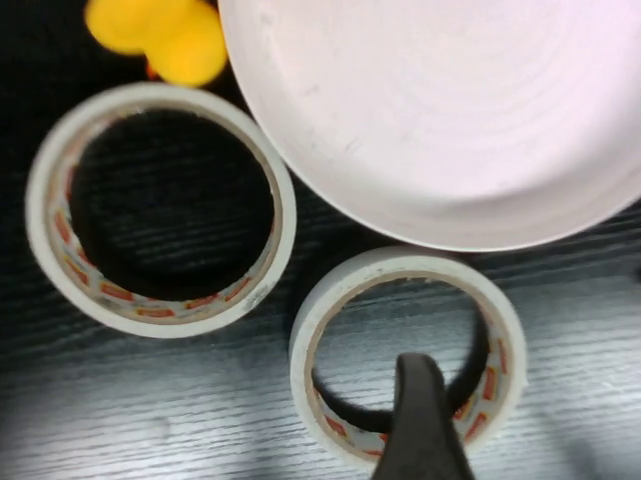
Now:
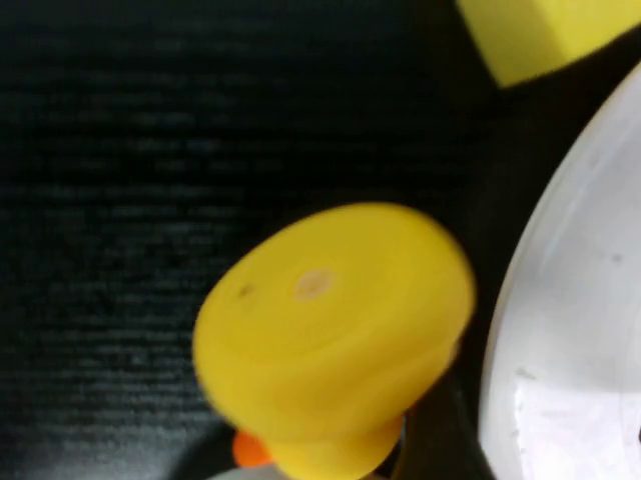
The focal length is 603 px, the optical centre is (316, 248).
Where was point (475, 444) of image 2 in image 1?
on the gripper
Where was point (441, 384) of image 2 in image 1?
on the gripper
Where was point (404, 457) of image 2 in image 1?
on the gripper
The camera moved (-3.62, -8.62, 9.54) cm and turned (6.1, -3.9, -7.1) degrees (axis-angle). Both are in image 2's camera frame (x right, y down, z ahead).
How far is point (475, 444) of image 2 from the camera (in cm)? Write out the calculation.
In image 1: it moves with the camera, so can't triangulate
Depth by eye ≈ 7.9 cm
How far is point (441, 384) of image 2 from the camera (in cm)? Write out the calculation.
In image 1: it moves with the camera, so can't triangulate
Depth by eye ≈ 9.8 cm
